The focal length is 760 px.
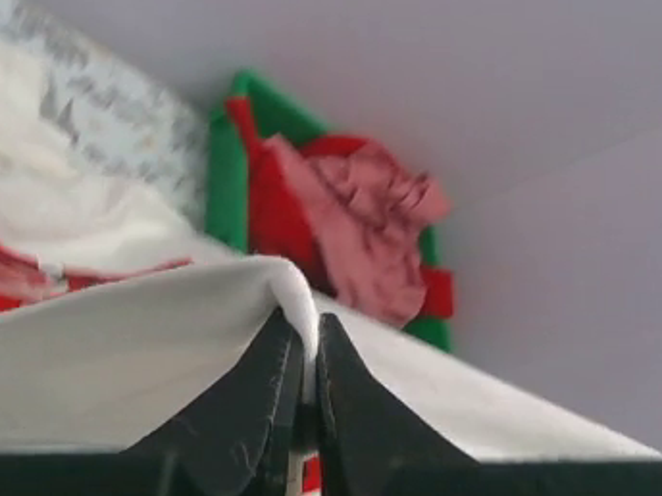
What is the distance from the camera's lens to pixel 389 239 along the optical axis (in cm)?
92.5

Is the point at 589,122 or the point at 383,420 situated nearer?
the point at 383,420

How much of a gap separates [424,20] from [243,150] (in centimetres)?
22.3

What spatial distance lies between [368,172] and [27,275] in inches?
17.90

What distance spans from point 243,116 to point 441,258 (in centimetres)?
41.7

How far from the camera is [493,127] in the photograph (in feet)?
2.964

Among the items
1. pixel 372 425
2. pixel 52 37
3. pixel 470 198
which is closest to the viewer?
pixel 372 425

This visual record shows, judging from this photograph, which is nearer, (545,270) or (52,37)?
(52,37)

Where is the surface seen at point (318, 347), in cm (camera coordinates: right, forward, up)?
(-0.2, 12.1, -1.6)

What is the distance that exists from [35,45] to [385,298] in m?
0.453

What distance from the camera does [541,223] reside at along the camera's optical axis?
0.973 meters

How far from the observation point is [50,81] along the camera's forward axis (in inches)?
25.44

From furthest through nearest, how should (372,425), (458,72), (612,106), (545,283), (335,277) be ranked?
(545,283) → (612,106) → (458,72) → (335,277) → (372,425)

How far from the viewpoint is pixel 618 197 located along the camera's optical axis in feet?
3.012

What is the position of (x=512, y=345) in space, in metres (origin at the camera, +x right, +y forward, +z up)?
(0.225, 0.941, -0.120)

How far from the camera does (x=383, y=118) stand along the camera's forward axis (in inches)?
34.54

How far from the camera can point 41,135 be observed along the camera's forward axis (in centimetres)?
61.4

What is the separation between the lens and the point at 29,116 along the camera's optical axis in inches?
24.08

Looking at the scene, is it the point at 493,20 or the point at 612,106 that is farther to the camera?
the point at 612,106

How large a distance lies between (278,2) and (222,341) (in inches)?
23.90

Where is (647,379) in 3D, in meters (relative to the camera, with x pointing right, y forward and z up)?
(0.345, 0.829, -0.143)

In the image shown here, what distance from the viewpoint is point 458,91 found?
2.772ft

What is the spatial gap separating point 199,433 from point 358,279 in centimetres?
72.5
